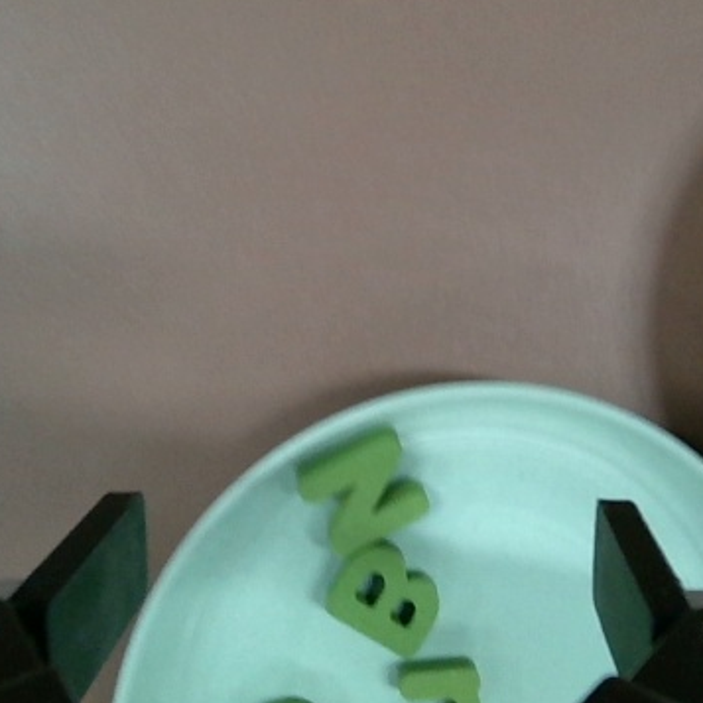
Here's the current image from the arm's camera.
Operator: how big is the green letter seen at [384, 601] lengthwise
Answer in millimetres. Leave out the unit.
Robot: 30
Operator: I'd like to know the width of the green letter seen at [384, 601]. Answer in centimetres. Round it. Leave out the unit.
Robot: 2
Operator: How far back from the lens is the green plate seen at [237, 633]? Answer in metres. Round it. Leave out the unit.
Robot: 0.21
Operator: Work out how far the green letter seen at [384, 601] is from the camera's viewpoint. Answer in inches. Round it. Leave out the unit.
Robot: 8
